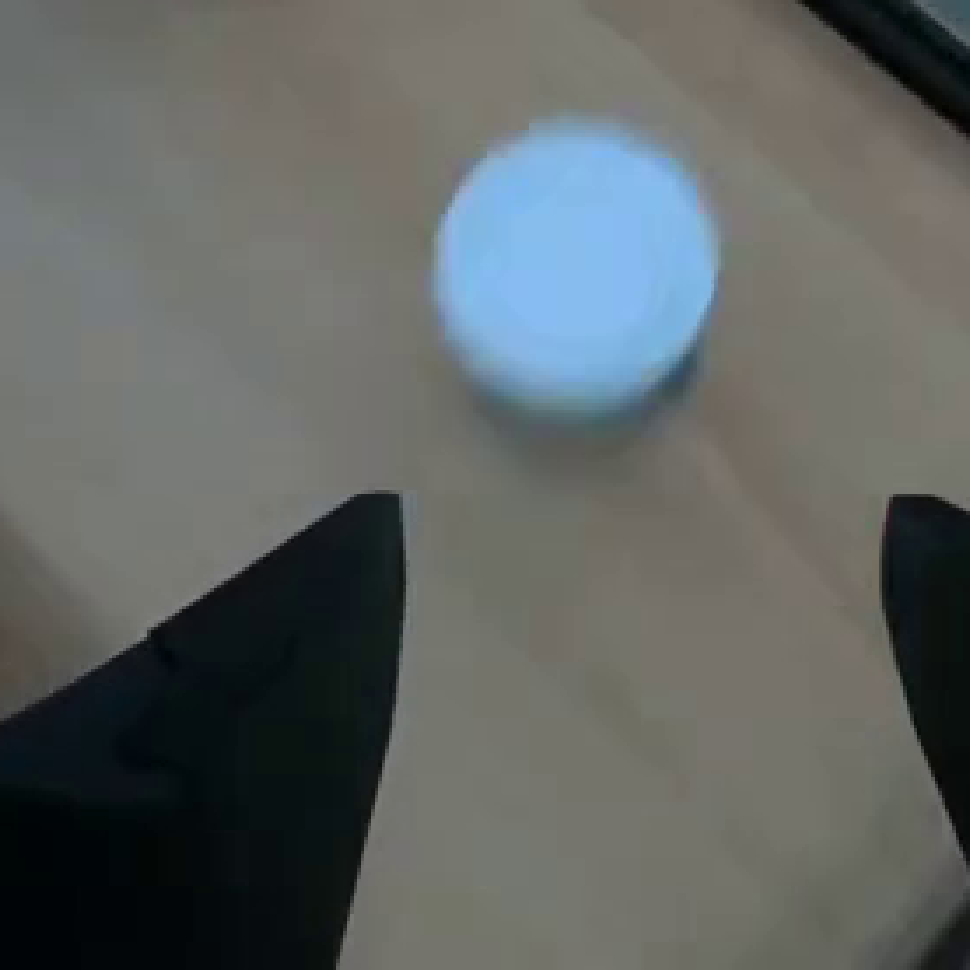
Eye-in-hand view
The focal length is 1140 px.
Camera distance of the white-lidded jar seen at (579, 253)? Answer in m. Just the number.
0.179

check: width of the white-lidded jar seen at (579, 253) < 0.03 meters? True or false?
False

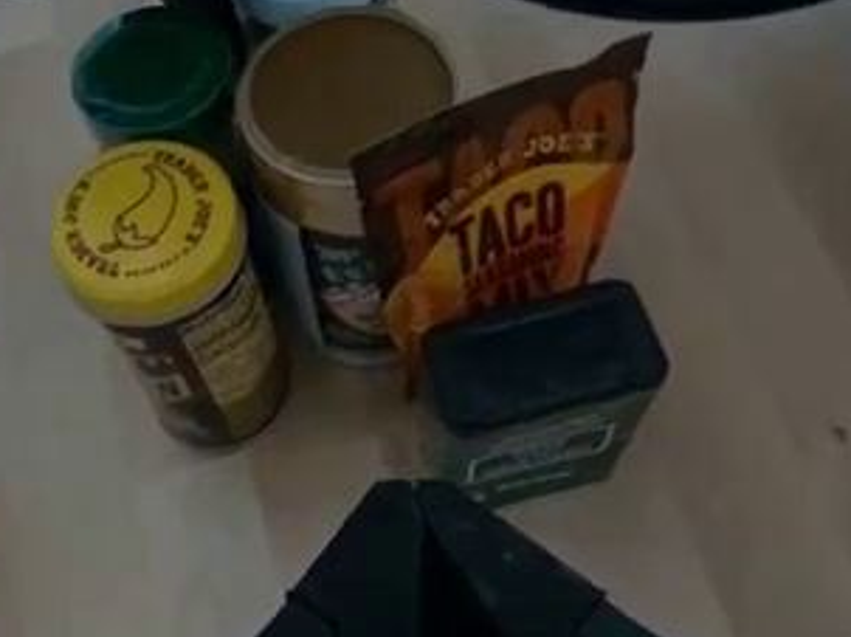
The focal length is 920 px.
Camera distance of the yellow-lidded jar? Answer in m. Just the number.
0.226

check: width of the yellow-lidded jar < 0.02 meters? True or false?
False

